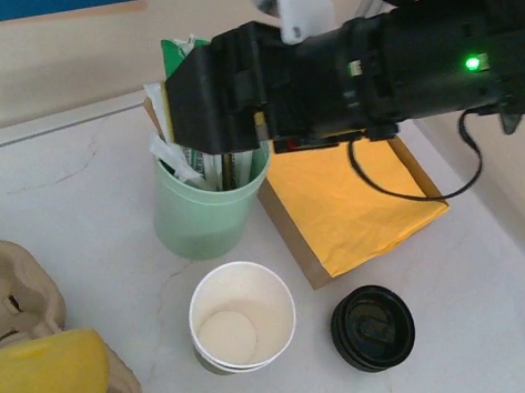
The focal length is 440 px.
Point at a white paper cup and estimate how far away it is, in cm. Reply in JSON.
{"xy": [243, 313], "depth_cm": 45.7}
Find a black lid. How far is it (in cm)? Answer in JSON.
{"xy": [372, 322], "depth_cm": 49.0}
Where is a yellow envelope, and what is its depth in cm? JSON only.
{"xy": [350, 222], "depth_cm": 53.8}
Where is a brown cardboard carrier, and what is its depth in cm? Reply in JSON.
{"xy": [11, 300], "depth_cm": 38.5}
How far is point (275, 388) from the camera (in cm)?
45.4
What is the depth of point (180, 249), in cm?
47.8
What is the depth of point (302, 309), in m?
0.507
